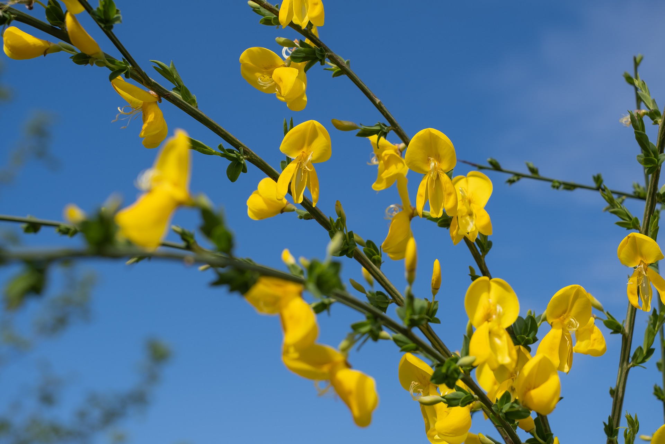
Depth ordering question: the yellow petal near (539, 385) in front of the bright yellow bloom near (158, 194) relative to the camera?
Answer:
No
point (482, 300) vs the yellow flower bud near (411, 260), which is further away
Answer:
Point (482, 300)
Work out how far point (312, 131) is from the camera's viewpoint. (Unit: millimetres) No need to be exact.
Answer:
Approx. 275 millimetres
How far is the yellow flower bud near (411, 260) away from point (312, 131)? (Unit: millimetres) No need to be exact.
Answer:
Approx. 102 millimetres
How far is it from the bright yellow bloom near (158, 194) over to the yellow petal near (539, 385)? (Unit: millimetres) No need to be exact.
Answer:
Approx. 136 millimetres
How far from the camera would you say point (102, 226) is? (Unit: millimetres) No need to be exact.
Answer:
Approx. 139 millimetres
